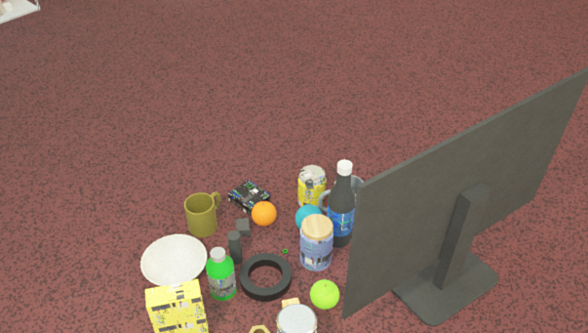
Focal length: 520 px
- How distant is the monitor seen at (451, 205) from the bottle seen at (341, 205)? Answer in meters.
- 0.246m
- Find the distance between the bottle seen at (341, 205) and the camera. Answer in meters.
- 1.119m
- From the camera's point of view, how much farther is the spot at (117, 180) than the monitor seen at (451, 205)? Answer in meters.
- 0.423m
